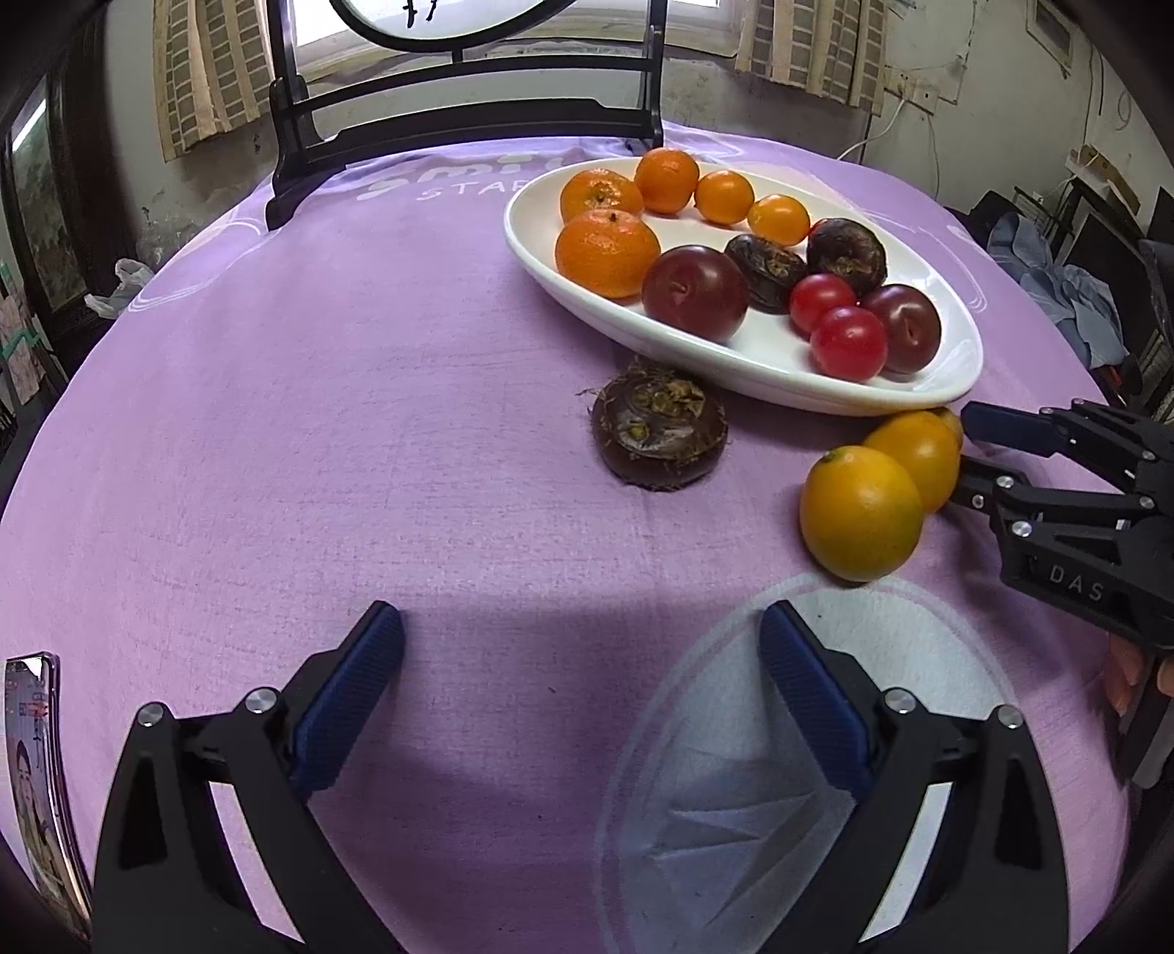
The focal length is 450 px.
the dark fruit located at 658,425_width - 41mm
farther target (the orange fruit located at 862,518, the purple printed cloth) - the purple printed cloth
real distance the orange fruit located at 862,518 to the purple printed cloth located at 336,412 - 178mm
